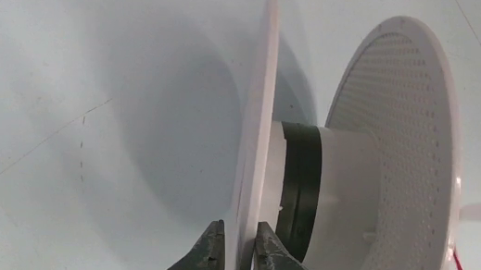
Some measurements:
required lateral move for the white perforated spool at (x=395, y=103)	right
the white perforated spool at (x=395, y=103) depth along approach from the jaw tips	5.8 cm
